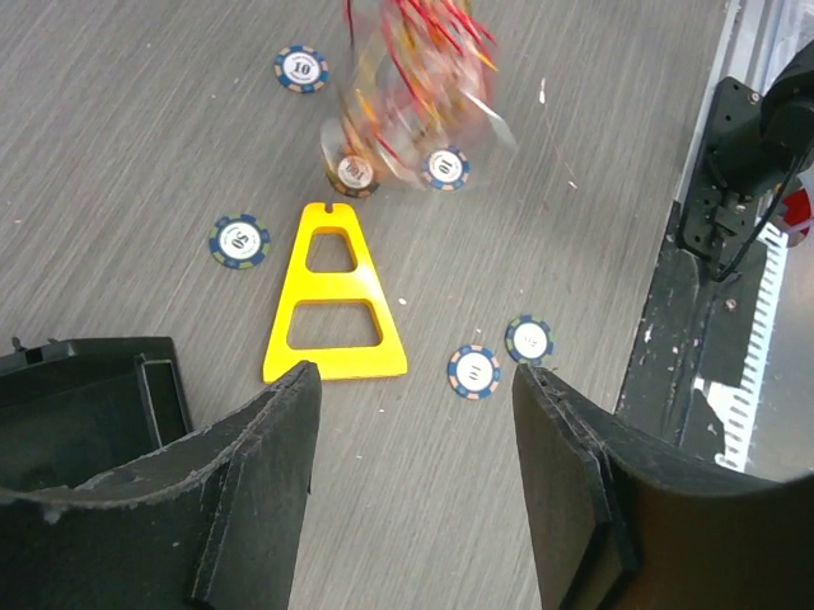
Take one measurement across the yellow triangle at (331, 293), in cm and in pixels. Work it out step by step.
True span ≈ 12.0 cm
Endpoints: (327, 209), (336, 379)
Apparent span = √((336 − 327)² + (379 − 209)²) = 170 px
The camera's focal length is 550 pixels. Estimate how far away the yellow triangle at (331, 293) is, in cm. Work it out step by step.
Distance = focal length × true span ÷ apparent span = 550 × 12.0 ÷ 170 = 38.8 cm
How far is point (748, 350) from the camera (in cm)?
48.6
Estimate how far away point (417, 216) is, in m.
0.43
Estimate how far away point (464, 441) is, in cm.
39.8
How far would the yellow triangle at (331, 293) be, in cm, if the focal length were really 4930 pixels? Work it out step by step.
Distance = focal length × true span ÷ apparent span = 4930 × 12.0 ÷ 170 = 348.0 cm
